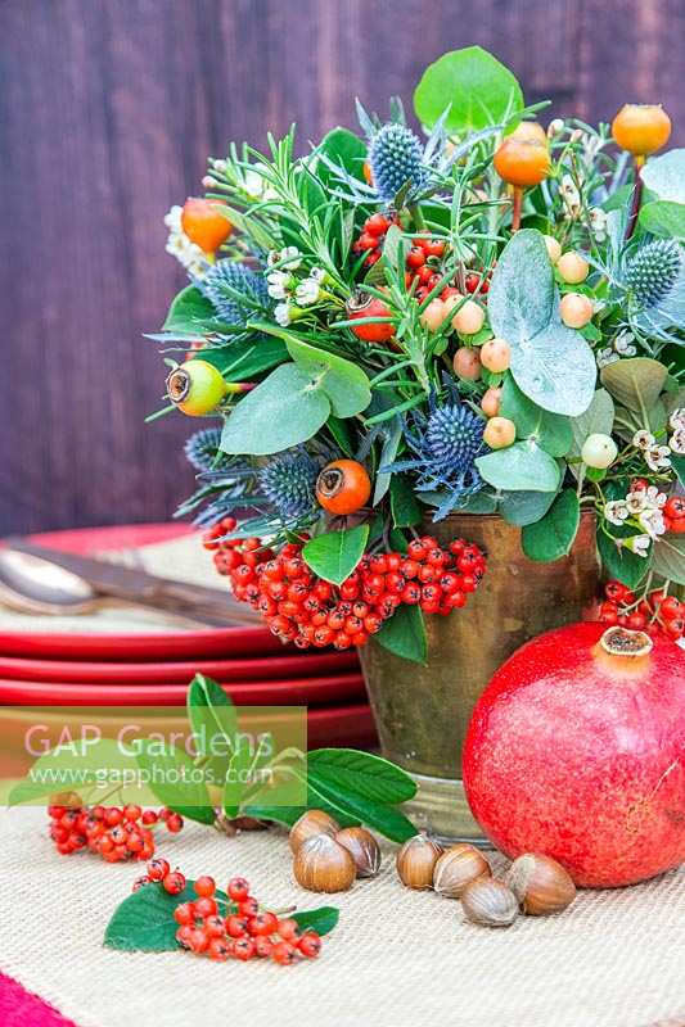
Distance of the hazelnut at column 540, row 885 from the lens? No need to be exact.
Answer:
63 centimetres
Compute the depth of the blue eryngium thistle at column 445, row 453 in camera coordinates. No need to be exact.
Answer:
65 centimetres
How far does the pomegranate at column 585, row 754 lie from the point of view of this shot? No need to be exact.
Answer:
63 centimetres
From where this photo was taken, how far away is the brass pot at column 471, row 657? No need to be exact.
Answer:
70 centimetres
